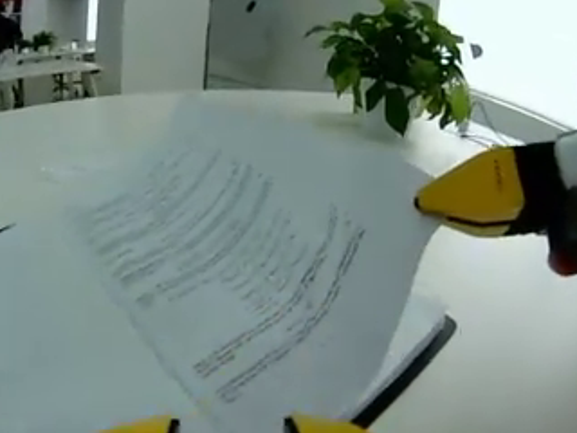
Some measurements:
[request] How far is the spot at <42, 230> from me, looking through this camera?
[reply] 27.7 centimeters
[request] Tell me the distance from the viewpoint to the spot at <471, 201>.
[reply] 14.8 centimeters
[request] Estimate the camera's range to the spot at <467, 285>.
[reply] 32.6 centimeters
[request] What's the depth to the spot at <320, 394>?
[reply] 18.3 centimeters
